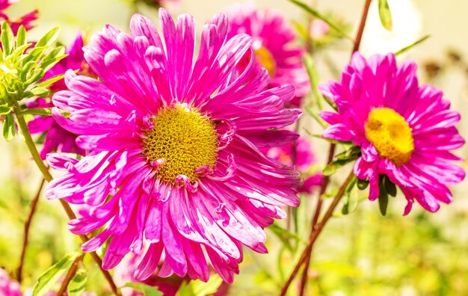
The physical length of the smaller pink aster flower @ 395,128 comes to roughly 6.1cm.
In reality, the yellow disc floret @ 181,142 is 2.3cm wide.
